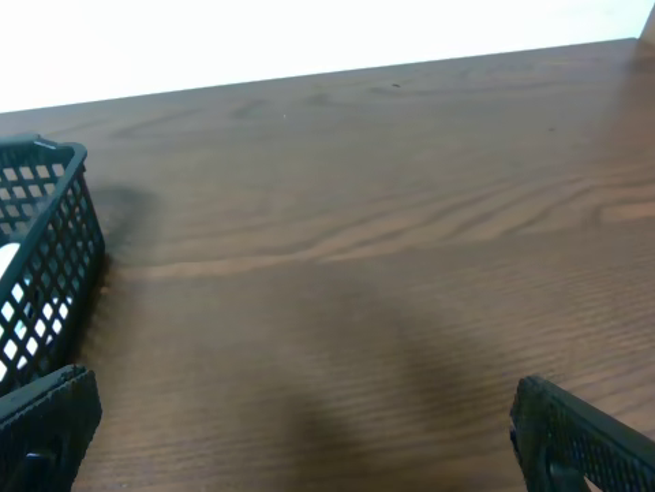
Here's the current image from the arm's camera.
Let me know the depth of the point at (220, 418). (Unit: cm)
Roughly 23.7 cm from the viewpoint.
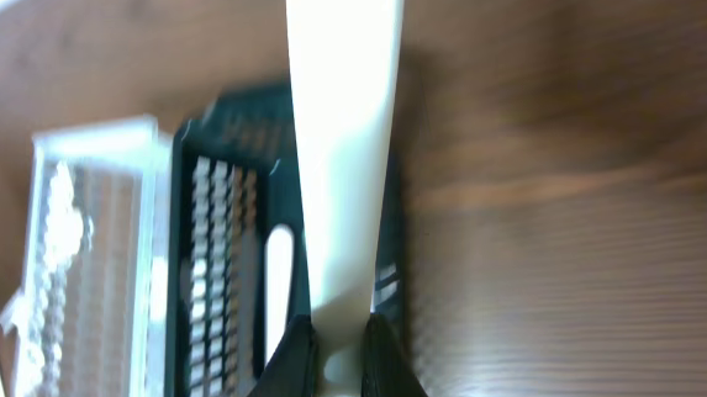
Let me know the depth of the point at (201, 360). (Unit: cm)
Roughly 23.9 cm from the viewpoint.
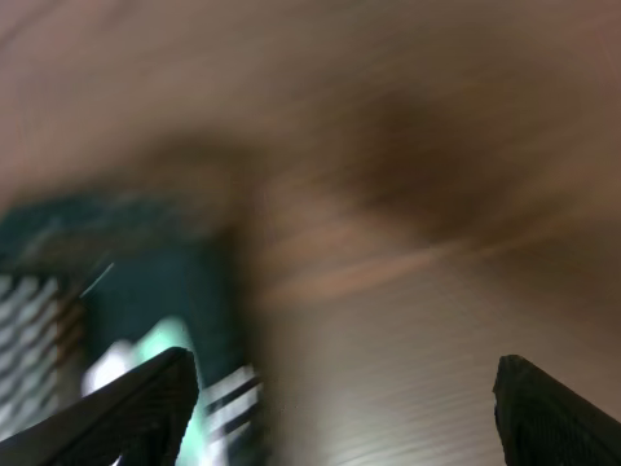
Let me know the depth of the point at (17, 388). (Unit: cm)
Roughly 28.1 cm from the viewpoint.
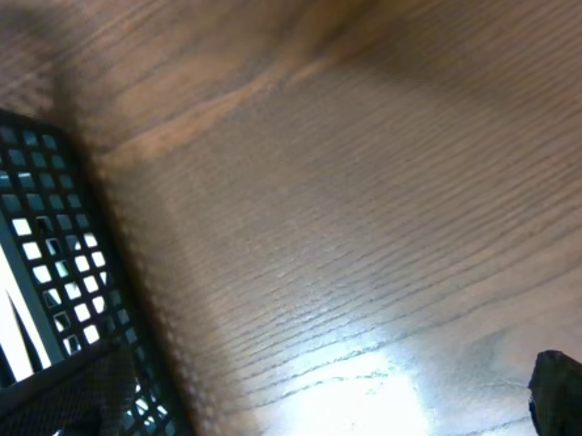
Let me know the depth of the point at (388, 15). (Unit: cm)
Roughly 22.9 cm from the viewpoint.
